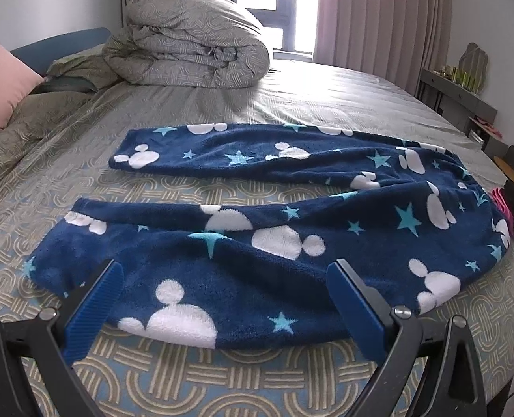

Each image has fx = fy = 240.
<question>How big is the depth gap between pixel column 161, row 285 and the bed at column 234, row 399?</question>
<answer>About 2.7in.</answer>
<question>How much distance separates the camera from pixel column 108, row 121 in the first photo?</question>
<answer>About 22.2in.</answer>
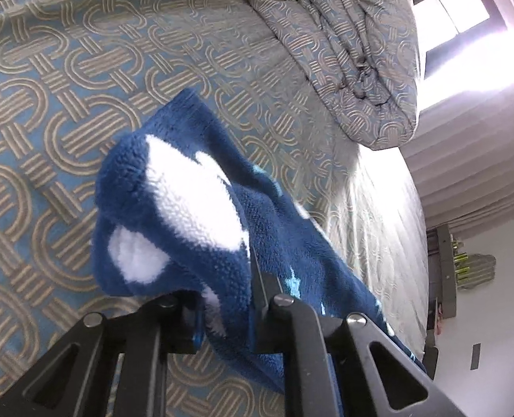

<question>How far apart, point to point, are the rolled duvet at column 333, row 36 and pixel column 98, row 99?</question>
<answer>About 20.8in.</answer>
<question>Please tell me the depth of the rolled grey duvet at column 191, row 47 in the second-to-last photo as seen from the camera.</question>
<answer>About 27.8in.</answer>
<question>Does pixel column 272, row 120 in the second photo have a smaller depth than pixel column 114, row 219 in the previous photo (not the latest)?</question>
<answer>Nope.</answer>
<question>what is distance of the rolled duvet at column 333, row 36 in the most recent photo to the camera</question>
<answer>About 17.6in.</answer>
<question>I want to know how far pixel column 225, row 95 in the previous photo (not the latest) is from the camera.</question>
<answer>About 28.3in.</answer>
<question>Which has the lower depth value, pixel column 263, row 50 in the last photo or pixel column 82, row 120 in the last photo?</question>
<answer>Pixel column 82, row 120 in the last photo.</answer>
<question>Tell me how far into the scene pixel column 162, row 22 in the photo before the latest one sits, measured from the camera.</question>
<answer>About 24.9in.</answer>
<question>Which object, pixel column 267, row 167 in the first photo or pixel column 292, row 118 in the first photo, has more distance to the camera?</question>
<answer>Pixel column 292, row 118 in the first photo.</answer>
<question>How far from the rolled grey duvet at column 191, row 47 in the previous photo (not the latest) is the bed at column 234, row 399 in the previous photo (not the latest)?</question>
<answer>About 36.9in.</answer>
